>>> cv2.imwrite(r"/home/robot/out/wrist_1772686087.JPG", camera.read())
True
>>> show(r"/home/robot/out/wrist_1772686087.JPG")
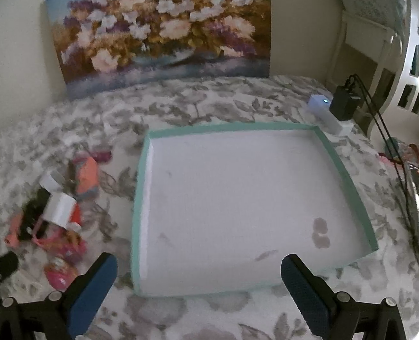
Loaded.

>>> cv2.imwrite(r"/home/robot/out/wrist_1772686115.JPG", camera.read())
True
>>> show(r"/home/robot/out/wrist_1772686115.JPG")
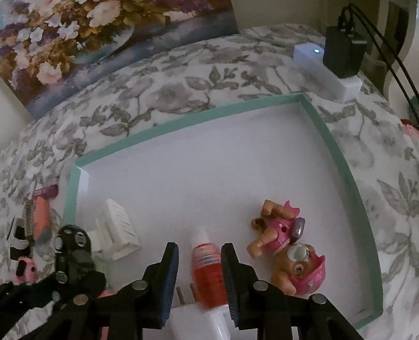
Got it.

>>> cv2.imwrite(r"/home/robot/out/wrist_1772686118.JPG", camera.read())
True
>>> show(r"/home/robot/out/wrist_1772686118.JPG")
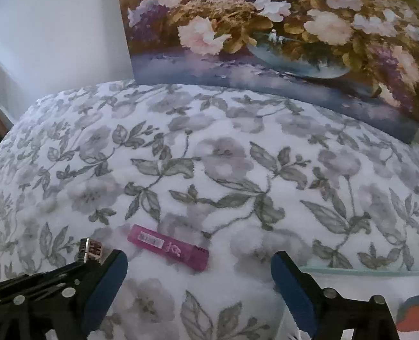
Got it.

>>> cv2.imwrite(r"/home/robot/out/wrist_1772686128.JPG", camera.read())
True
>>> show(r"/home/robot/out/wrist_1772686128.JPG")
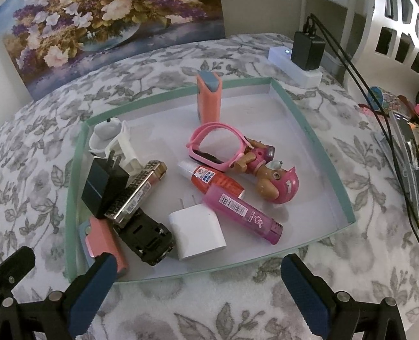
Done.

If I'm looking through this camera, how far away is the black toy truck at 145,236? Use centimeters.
15.1 centimeters.
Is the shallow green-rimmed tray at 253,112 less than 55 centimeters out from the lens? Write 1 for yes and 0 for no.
1
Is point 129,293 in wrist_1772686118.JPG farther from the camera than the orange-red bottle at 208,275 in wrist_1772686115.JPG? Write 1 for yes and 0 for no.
1
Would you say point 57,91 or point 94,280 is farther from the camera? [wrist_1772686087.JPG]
Point 57,91.
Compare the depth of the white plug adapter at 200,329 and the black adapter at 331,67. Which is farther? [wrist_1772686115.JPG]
The black adapter.
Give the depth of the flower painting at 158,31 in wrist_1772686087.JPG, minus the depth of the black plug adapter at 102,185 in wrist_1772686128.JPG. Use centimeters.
23.0 centimeters.
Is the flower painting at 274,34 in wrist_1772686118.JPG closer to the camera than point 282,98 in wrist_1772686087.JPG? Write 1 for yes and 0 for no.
1
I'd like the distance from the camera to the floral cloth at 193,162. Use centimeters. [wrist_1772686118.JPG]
23.2 centimeters.
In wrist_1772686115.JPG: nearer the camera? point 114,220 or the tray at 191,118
Point 114,220.
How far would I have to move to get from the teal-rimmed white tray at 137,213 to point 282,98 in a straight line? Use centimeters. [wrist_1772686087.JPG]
40.3 centimeters.
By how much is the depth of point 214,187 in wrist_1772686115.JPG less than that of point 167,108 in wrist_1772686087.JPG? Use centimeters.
20.4 centimeters.
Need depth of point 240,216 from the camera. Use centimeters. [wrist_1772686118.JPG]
18.8 centimeters.
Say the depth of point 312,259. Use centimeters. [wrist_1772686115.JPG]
11.4 centimeters.
